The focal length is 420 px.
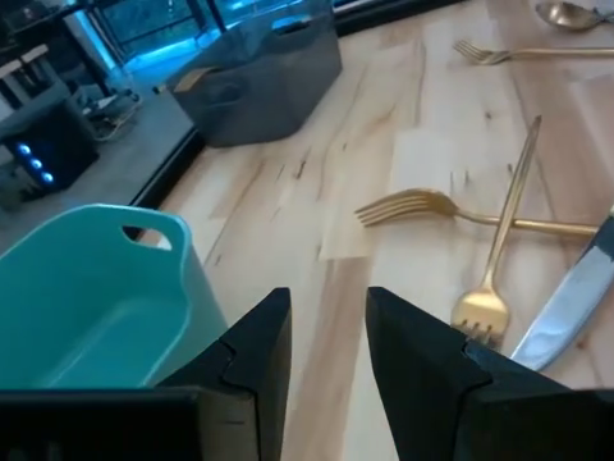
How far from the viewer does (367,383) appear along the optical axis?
19.4 centimetres

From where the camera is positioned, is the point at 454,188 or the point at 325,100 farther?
the point at 325,100

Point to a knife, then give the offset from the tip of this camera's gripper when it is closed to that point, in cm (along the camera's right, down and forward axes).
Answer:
(594,261), offset (12.2, -0.6, 7.9)

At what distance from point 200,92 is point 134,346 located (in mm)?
260

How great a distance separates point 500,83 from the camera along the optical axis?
361 mm

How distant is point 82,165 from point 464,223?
11.080 feet

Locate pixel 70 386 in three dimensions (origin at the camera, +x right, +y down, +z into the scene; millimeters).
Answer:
(-148, 98, 252)

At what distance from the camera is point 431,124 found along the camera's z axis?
348mm

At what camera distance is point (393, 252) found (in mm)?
253

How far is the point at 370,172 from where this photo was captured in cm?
32.6

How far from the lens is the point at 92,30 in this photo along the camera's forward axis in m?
3.983

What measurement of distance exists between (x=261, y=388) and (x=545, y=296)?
0.600ft

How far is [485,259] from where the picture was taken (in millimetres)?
227

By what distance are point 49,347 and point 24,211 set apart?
3.194 metres

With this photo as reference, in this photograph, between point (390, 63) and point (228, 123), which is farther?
point (390, 63)

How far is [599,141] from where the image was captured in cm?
26.8

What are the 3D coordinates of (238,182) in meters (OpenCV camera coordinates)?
(-0.064, -0.045, 0.384)

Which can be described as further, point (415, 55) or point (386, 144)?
point (415, 55)
